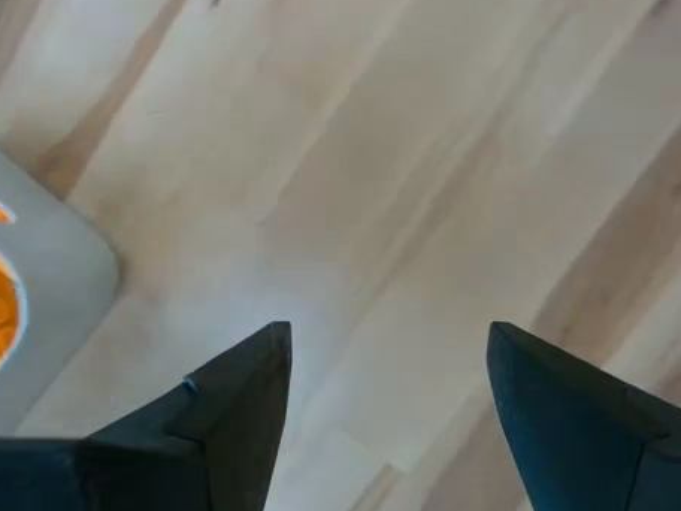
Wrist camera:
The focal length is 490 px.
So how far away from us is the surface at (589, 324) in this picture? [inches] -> Around 9.2 in.
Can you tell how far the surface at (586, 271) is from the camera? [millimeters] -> Somewhere near 232 mm.
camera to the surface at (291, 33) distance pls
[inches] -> The depth is 9.1 in.
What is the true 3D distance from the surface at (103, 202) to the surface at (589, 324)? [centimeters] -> Best guess: 25.1 cm.
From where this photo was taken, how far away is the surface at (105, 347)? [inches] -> The depth is 10.1 in.
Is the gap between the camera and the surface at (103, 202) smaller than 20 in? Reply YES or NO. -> YES
